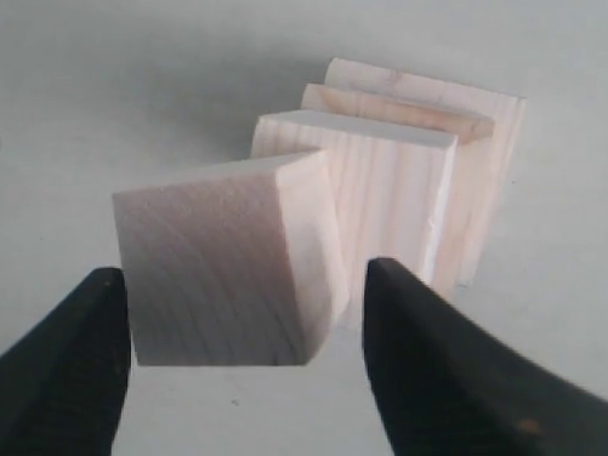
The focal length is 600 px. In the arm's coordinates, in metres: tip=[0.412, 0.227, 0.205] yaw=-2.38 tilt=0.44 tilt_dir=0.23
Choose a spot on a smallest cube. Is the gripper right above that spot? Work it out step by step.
Smallest cube: at (229, 246)
Where the gripper would land: (242, 310)
Gap right in the image ≈ -0.002 m
Gap up in the image ≈ 0.012 m
Image right, in the arm's axes = (cos(yaw), sin(yaw)) = (cos(-2.38), sin(-2.38)) = (-0.724, -0.690)
Image up, in the arm's axes = (-sin(yaw), cos(yaw)) = (0.690, -0.724)
Move = gap right * image right + gap up * image up = -0.002 * (-0.724, -0.690) + 0.012 * (0.690, -0.724) = (0.010, -0.007) m
Goal = tip + move = (0.412, 0.227) + (0.010, -0.007) = (0.422, 0.220) m
Distance to move = sqrt(0.010^2 + (-0.007)^2) = 0.012 m
Lined up (within 0.02 m)? 0.012 < 0.02, so yes
